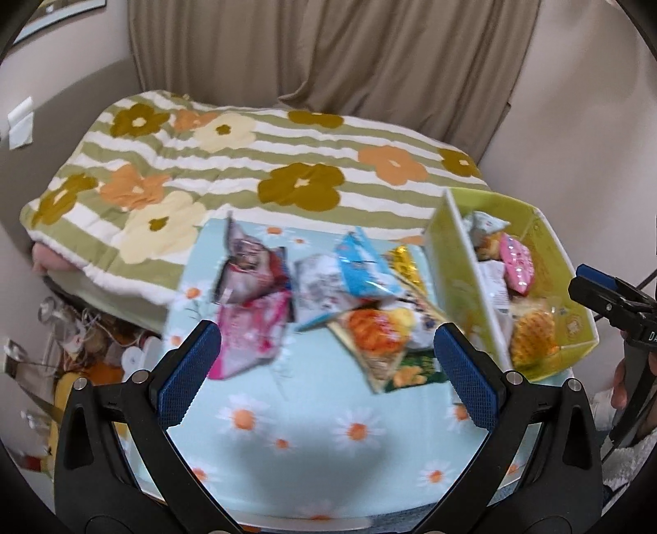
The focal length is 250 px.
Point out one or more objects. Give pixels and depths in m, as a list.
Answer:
- pink packet [520, 265]: 0.345 m
- waffle pack [534, 339]: 0.257 m
- green cardboard box [452, 255]: 0.331 m
- daisy-print table [312, 444]: 0.227 m
- flowered striped quilt [246, 164]: 0.807 m

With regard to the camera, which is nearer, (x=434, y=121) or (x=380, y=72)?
(x=380, y=72)

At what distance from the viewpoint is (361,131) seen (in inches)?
41.94

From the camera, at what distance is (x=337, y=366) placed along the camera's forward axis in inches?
11.55

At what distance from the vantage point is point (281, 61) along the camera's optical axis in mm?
984

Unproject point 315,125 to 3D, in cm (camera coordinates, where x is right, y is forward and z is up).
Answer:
(-5.8, 104.0, 57.6)

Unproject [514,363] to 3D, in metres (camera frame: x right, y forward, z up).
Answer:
(0.273, 0.270, -0.162)

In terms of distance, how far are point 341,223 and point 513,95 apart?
124.4 centimetres

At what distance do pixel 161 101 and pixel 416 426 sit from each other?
153.1cm

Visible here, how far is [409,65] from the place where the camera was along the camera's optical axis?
3.218 ft

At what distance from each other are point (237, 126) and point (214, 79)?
48.9 centimetres

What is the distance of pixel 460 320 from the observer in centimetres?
29.1

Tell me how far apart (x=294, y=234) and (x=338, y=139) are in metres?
0.749

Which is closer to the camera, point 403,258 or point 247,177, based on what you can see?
point 403,258

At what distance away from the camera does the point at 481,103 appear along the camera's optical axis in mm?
1019

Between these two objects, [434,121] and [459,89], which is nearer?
[459,89]

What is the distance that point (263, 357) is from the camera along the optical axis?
0.264 m

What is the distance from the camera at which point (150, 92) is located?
2.916 ft
